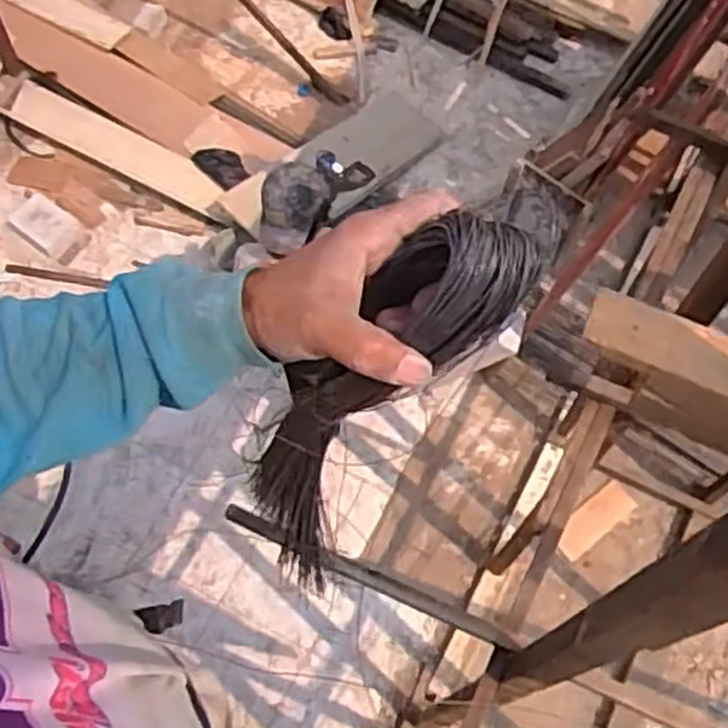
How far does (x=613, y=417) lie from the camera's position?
180.6cm

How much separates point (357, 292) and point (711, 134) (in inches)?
73.29

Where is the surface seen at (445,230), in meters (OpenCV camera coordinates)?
(0.037, -0.060, 0.390)

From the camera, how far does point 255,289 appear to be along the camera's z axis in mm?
437

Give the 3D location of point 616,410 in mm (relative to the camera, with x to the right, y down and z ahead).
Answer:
(527, 97, 1789)

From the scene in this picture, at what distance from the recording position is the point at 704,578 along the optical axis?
27.21 inches

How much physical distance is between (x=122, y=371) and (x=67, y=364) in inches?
1.20

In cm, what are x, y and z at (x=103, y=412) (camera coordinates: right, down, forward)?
(-15.0, 2.8, 50.0)

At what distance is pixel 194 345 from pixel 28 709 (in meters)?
0.194

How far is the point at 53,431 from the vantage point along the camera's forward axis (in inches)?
19.70

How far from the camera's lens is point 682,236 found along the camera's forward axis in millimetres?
1993

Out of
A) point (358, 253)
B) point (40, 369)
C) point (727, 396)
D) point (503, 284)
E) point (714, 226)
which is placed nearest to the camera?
point (503, 284)

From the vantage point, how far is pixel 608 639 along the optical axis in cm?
91.9

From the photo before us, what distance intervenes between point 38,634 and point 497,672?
1326 mm

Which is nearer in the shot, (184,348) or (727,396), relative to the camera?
(184,348)

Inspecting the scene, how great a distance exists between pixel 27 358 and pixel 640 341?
0.390m

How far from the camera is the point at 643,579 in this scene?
902 mm

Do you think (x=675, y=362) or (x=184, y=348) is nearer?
(x=184, y=348)

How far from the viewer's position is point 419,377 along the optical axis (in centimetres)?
40.2

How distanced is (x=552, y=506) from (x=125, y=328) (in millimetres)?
1364

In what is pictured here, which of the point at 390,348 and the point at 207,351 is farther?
the point at 207,351

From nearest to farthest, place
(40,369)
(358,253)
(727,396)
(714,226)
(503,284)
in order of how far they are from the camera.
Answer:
(503,284), (358,253), (40,369), (727,396), (714,226)

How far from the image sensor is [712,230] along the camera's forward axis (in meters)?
2.036
